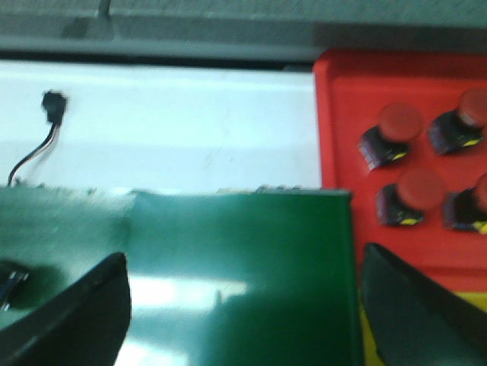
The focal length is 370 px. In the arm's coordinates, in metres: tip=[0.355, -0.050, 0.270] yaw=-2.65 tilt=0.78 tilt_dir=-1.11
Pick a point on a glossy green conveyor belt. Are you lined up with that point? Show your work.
Glossy green conveyor belt: pixel (190, 293)
Going straight down, the gripper lands at: (244, 314)
Gap right in the image ≈ -0.041 m
Gap up in the image ≈ 0.015 m
Image right, in the arm's axes = (cos(yaw), sin(yaw)) = (cos(-2.65), sin(-2.65)) = (-0.882, -0.472)
Image up, in the arm's axes = (-sin(yaw), cos(yaw)) = (0.472, -0.882)
Move = gap right × image right + gap up × image up = -0.041 × (-0.882, -0.472) + 0.015 × (0.472, -0.882) = (0.043, 0.006) m
Goal = tip + move = (0.355, -0.050) + (0.043, 0.006) = (0.398, -0.044) m
Length of the move = √(0.043² + 0.006²) = 0.043 m
Lined up (within 0.02 m)? 0.043 ≥ 0.02, so no
